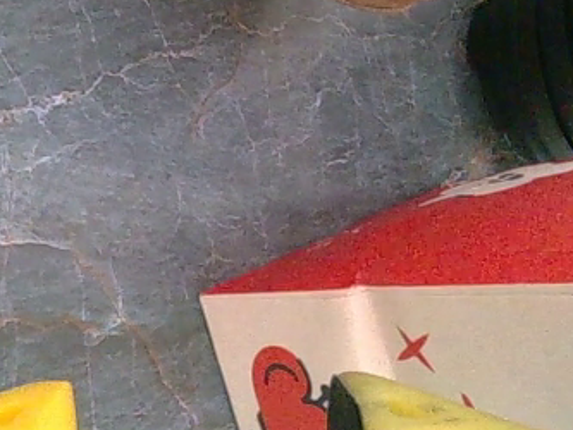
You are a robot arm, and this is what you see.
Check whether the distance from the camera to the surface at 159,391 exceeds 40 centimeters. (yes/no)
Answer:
No
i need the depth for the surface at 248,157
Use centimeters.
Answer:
Roughly 18.7 centimeters
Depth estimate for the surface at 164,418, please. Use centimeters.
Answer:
Roughly 16.2 centimeters
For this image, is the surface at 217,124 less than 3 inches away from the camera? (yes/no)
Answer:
No
